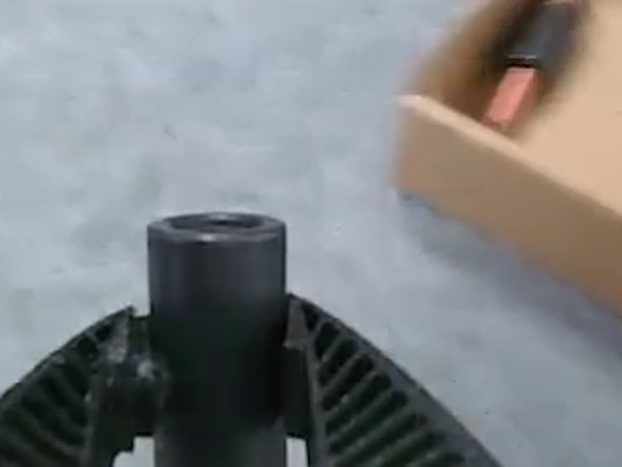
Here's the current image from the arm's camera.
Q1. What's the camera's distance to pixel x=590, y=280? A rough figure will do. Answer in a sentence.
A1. That's 28 centimeters.

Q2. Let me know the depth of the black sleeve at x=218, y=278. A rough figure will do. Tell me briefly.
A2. Depth: 12 centimeters.

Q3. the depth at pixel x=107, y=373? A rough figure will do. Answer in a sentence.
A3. Pixel x=107, y=373 sits about 12 centimeters away.

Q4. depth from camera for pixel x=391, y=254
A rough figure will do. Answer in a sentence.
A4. It's 28 centimeters away.

